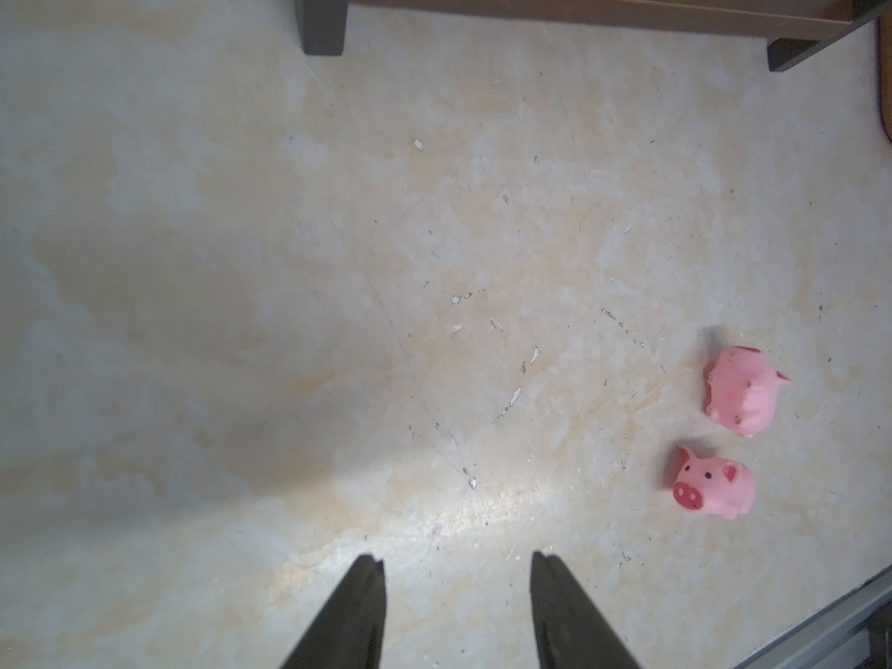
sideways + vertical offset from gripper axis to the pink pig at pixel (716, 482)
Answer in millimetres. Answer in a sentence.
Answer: Move 139 millimetres to the right and 56 millimetres down.
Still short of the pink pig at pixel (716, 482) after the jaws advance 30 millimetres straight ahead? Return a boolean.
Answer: True
